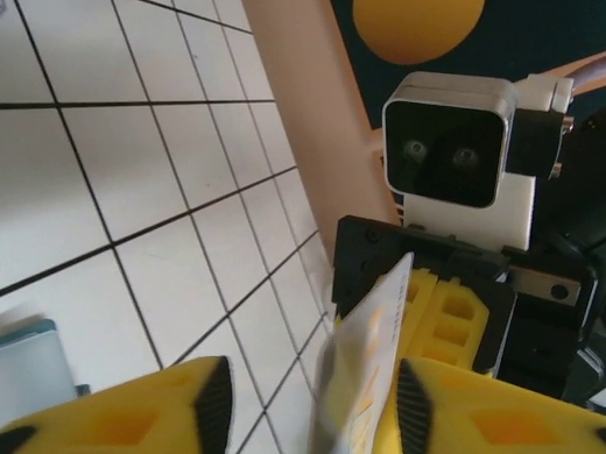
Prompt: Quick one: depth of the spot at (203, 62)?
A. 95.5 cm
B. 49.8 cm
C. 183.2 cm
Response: B. 49.8 cm

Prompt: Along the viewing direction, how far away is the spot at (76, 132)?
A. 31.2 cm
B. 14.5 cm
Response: A. 31.2 cm

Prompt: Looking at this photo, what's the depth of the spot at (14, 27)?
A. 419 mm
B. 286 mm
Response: B. 286 mm

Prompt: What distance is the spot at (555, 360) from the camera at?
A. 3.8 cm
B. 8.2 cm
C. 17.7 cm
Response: C. 17.7 cm

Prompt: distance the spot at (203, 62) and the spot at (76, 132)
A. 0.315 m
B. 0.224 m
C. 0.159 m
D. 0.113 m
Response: B. 0.224 m

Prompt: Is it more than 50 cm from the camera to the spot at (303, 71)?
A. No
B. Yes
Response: B. Yes

